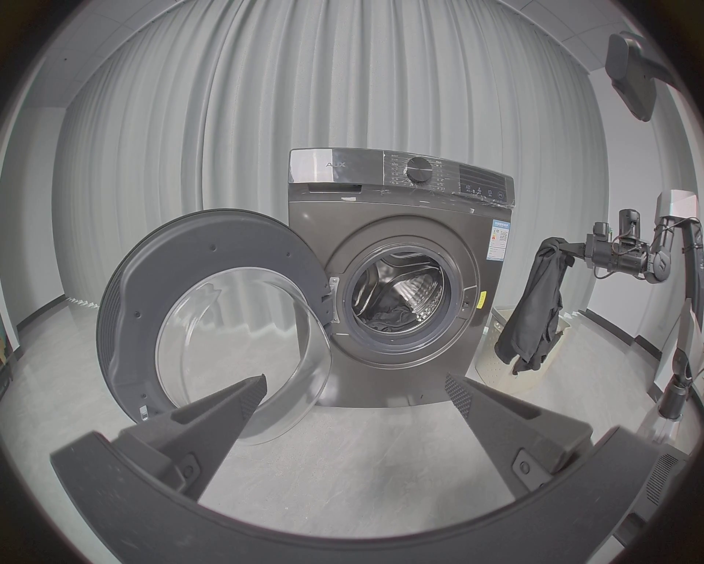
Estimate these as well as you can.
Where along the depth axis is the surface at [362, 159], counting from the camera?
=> 38.4 centimetres.
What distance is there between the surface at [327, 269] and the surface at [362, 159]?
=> 27.3 centimetres.
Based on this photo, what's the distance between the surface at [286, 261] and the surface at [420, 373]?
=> 56.3 centimetres.
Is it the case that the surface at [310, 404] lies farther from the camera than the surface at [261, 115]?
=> Nope.
